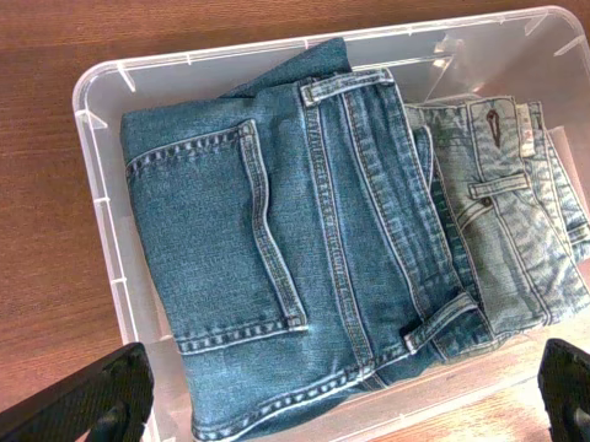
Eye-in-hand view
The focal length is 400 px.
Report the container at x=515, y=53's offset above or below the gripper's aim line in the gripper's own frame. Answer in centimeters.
Move the gripper 5.1 centimeters up.

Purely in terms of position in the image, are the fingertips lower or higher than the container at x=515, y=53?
The fingertips are lower in the image.

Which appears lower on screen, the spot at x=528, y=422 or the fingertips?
The spot at x=528, y=422 is lower in the camera image.

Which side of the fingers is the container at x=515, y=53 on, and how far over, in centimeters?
That's 15.6 centimeters to the right.

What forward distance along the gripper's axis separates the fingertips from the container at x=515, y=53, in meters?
Still 0.333 meters.

